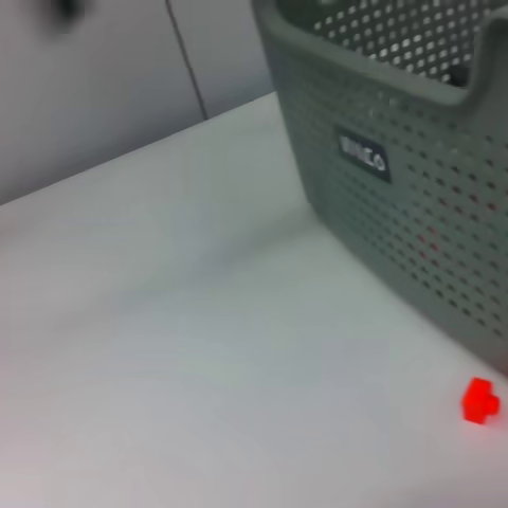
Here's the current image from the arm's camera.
Range to the red block in inches?
Answer:
11.9 inches
How wide is the red block, for grasping purposes in inches?
Answer:
0.7 inches
